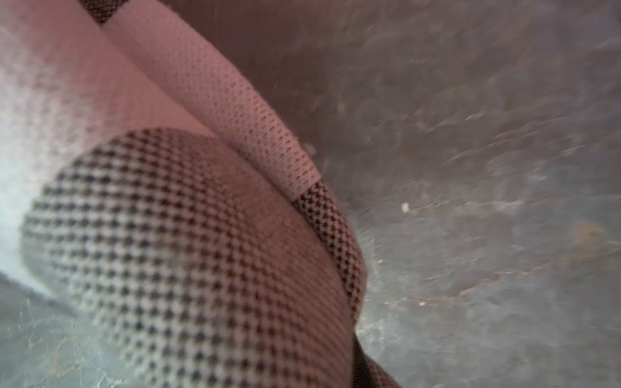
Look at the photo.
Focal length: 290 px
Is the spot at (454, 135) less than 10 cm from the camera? no
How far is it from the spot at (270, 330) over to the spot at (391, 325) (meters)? 0.190 m
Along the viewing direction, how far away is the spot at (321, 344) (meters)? 0.064 m
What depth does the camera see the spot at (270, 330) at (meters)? 0.057 m
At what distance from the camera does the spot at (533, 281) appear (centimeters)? 22.4 cm
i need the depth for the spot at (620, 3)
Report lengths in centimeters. 20.9 cm
